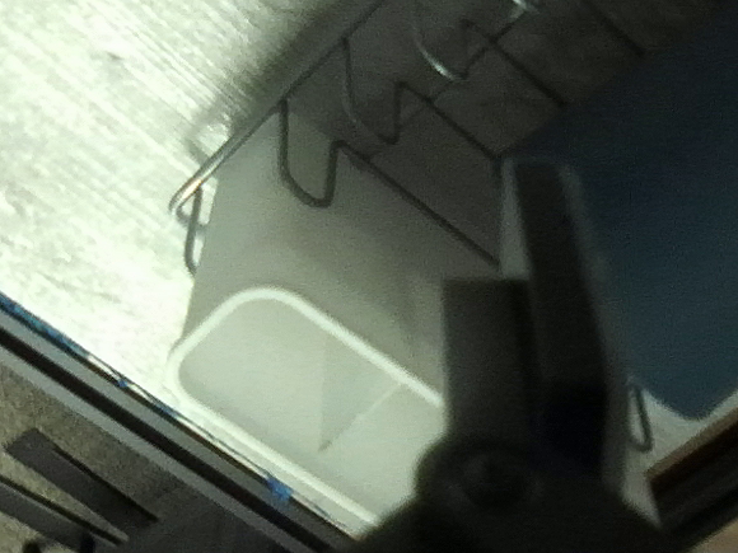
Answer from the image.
Find the distance between the point at x=633, y=10 and the camera.

approx. 38.8 centimeters

How far is the point at x=98, y=409 from where the picture was taken?

approx. 48.6 centimeters

Along the viewing direction, how far away is the point at x=672, y=504?

approx. 49.6 centimeters

For this image, determine the depth of the point at x=435, y=509.

approx. 10.7 centimeters

Tell me the distance from the viewpoint to the point at x=164, y=45.

approx. 39.6 centimeters

